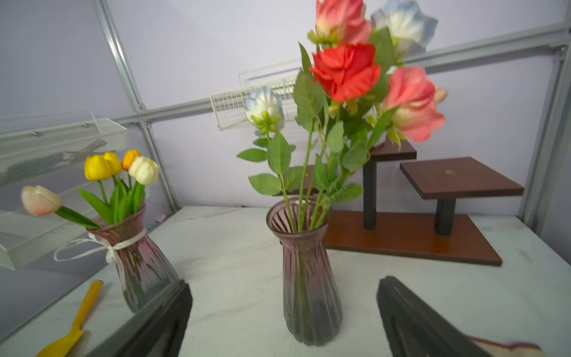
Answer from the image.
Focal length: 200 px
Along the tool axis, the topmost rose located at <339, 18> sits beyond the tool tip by 23.9 centimeters.
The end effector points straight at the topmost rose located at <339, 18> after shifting 6.9 centimeters to the right and 13.8 centimeters up.
